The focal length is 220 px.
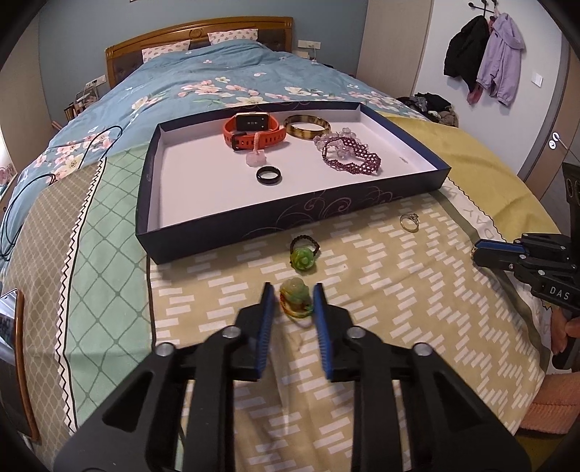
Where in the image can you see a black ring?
(269, 175)

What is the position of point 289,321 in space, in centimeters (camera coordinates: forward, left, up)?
(12.0, 0.2, -5.0)

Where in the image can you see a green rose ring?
[302,256]

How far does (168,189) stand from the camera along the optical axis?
0.597 ft

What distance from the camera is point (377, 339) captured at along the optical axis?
0.240 ft

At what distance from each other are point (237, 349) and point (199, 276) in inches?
2.90

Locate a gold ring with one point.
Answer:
[409,221]

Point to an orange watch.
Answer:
[250, 132]

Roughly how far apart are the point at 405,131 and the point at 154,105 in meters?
0.62

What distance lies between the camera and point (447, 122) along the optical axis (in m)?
1.21

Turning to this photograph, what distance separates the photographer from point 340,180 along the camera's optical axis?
0.677 ft

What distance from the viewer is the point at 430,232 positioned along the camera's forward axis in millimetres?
175

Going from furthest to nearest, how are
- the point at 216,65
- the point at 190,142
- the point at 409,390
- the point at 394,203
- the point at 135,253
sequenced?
1. the point at 216,65
2. the point at 190,142
3. the point at 394,203
4. the point at 135,253
5. the point at 409,390

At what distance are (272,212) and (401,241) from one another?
0.346ft

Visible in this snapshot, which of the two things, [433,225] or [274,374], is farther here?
[433,225]

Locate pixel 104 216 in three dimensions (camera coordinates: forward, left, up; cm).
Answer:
(15.5, 17.8, 1.6)

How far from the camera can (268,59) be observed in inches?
50.66

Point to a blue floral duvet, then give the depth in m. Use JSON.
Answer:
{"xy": [217, 84], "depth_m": 0.631}

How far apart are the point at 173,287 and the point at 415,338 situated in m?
0.16

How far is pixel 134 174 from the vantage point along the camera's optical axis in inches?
7.74

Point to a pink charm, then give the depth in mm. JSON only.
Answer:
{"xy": [255, 156], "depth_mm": 206}

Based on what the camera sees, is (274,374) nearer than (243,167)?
Yes

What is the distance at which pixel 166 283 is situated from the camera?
12.6 cm
